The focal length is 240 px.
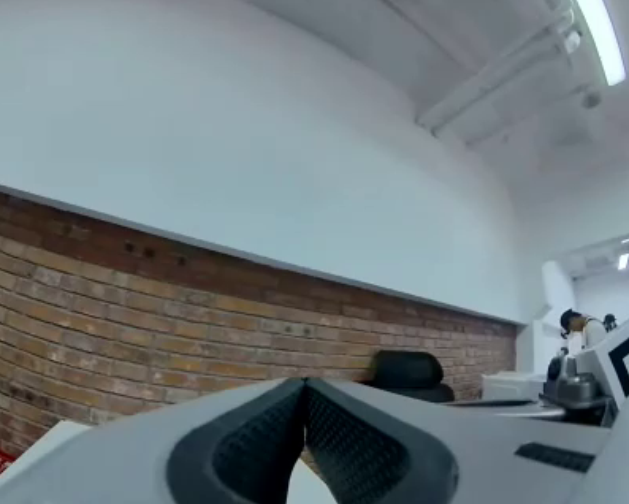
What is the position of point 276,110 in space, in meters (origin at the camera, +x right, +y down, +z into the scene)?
(-0.170, -0.661, 1.013)

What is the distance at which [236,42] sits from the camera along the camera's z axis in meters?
1.03

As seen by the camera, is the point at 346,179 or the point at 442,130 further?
the point at 442,130

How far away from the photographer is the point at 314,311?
994 mm

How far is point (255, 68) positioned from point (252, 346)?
130.6cm

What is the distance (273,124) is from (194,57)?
529 mm

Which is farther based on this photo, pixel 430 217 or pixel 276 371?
pixel 430 217

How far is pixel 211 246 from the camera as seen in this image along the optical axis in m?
0.75

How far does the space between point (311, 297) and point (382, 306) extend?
16.40 inches

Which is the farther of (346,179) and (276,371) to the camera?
(346,179)

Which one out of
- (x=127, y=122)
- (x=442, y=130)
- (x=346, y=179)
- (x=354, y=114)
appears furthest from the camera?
(x=442, y=130)

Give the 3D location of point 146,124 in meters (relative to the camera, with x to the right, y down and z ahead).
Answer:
(-0.603, -0.473, 0.699)

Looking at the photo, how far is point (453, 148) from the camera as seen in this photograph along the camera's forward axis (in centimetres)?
193.0

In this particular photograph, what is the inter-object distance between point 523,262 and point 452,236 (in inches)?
64.74

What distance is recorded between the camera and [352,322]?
3.525 ft

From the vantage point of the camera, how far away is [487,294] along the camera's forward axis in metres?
1.55

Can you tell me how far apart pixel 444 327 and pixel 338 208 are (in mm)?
1066

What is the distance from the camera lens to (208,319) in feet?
2.56

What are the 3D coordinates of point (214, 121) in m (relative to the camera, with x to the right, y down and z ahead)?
(-0.390, -0.525, 0.841)

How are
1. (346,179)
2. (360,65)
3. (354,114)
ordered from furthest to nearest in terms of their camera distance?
(360,65) → (354,114) → (346,179)

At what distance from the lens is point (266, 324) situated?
0.88 m

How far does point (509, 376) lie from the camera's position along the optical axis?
3.875ft

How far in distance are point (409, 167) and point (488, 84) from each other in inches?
39.64
